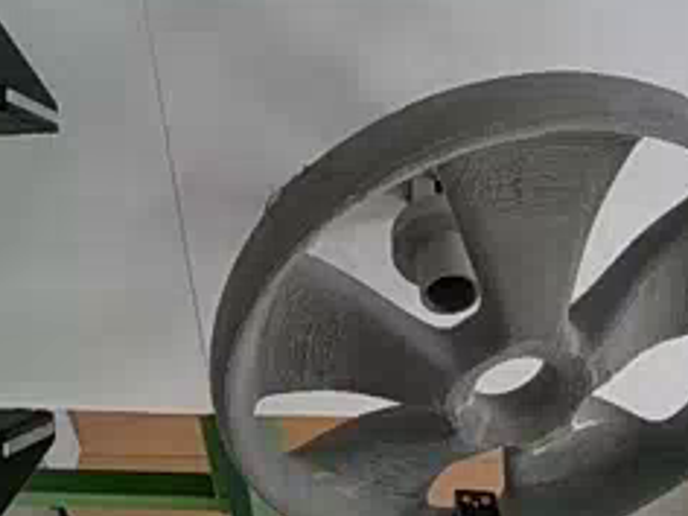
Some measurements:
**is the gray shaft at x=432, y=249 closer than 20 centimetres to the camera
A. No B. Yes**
A

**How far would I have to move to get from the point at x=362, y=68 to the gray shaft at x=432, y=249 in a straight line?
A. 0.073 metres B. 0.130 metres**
B

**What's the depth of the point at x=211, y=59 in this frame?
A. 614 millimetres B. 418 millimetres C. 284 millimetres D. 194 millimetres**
B

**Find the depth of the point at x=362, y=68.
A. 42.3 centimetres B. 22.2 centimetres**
A

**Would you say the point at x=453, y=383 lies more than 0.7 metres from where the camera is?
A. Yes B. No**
B

